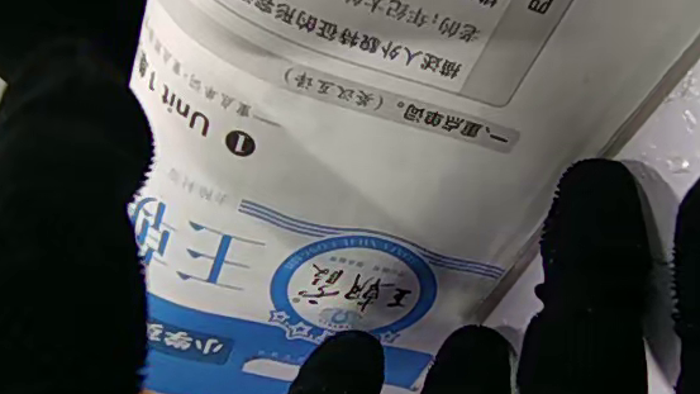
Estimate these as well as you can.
So how far is pixel (295,254) from pixel (387,139), in centimetres?
That's roughly 3.6 cm.
So how far is pixel (467,145) from pixel (628,195), in centimetres?
That's roughly 3.0 cm.
So how far is pixel (627,214) from pixel (339,70), in centimetres?
That's roughly 5.5 cm.
Looking at this photo, what's the depth of pixel (295,254), in centimetres?
It's about 14.9 cm away.
Is pixel (628,195) more than 5 cm from where the picture was taken? (yes/no)
Yes
Camera-to-pixel (467,145) range, in centimetres?
That's 12.8 cm.
I'm trying to tell which is farther from the camera, pixel (217,246) or pixel (627,214).
Pixel (217,246), it's more distant.
Could you estimate how far pixel (339,70) is from the camera, in centimetres?
That's 11.9 cm.
